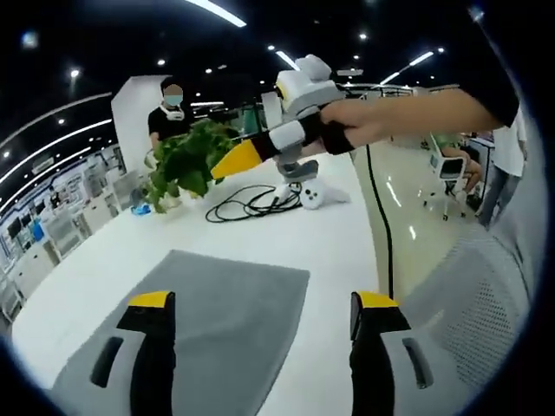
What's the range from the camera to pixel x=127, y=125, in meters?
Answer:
About 2.357 meters from the camera.
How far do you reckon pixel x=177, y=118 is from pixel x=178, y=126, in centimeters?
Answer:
Best guess: 8.1 centimeters.
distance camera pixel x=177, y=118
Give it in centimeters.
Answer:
Around 129.3 centimeters.
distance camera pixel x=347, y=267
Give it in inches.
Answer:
11.3 inches.
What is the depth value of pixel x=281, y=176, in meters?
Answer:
About 0.777 meters from the camera.
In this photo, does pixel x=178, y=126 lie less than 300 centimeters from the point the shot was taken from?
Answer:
Yes.
